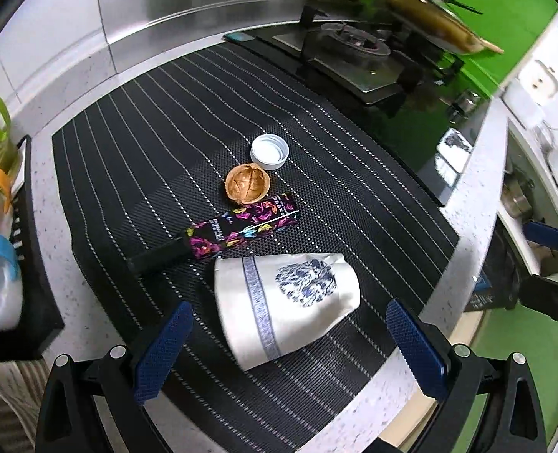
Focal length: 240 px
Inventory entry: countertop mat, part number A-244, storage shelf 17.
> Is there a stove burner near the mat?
Yes, there is a gas burner on a black stovetop beside the mat.
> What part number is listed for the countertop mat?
A-244
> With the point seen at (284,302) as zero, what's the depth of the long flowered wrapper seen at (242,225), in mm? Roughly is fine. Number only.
28
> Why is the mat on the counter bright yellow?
It's black, not yellow.
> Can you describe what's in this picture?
A gripper reaches over a dark striped mat on a speckled counter, where a white block-like object, a patterned dark item, a small brown round thing and a white cap lie near a stove.
